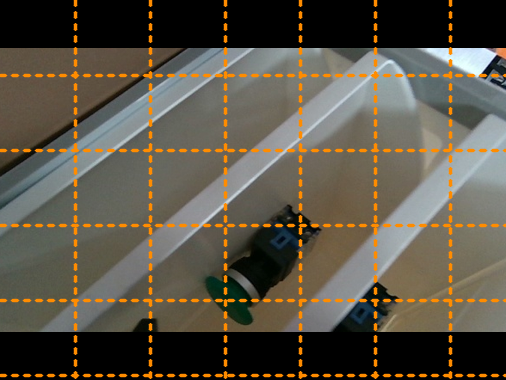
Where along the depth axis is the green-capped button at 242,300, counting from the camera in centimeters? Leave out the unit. 20.8
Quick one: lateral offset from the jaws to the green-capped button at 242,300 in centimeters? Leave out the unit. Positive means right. +0.3
